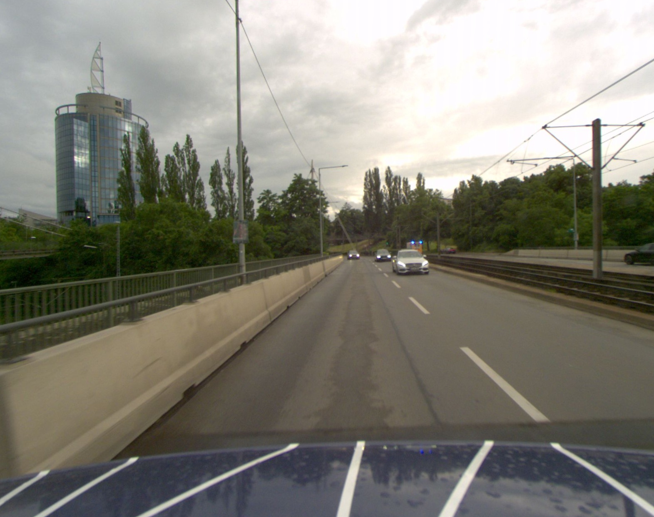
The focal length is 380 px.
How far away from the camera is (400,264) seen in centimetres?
2237

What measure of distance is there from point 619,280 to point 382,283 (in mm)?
9743

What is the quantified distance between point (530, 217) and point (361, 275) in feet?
128

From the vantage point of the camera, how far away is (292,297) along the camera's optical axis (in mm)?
11330

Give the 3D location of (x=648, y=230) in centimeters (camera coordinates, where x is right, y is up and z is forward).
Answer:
(3877, 331, 4190)

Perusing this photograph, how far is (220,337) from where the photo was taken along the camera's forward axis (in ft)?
18.7

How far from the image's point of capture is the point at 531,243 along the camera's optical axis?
169 ft

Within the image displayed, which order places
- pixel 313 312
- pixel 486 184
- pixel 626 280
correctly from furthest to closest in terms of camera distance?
pixel 486 184 → pixel 626 280 → pixel 313 312

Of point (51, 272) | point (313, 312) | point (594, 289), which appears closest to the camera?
point (313, 312)

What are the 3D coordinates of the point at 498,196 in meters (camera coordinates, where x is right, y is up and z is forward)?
(33.19, 11.74, 69.52)

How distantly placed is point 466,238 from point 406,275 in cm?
5596

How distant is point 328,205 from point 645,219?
52363 mm

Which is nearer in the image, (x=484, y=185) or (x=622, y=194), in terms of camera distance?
(x=622, y=194)

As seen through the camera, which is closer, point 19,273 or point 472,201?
point 19,273

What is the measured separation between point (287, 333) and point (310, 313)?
2463 mm

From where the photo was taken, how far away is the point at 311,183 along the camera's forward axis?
258ft

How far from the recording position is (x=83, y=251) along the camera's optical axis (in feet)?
187

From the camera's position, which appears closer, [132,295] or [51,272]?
[132,295]

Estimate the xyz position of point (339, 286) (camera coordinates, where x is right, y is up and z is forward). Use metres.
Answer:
(0.63, -1.24, 16.81)

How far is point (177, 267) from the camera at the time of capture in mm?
52944

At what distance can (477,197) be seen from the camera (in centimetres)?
6843

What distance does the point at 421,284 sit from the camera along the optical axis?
16.3 m

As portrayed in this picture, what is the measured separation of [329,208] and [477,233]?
29571mm
